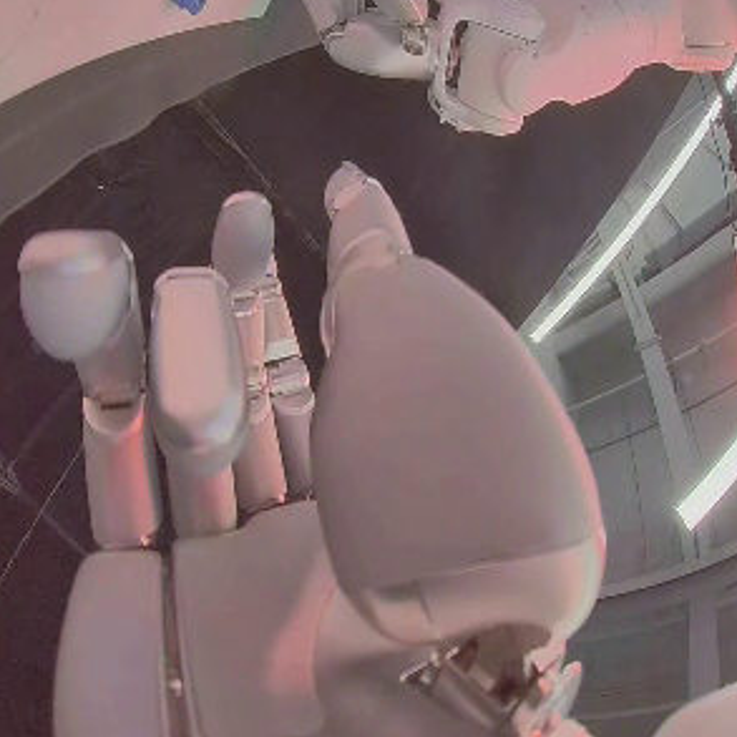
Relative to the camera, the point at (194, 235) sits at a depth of 71 cm.
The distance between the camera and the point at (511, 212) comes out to 106 cm.
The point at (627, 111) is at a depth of 90 cm.
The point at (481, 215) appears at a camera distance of 105 cm.
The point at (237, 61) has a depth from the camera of 31 cm.
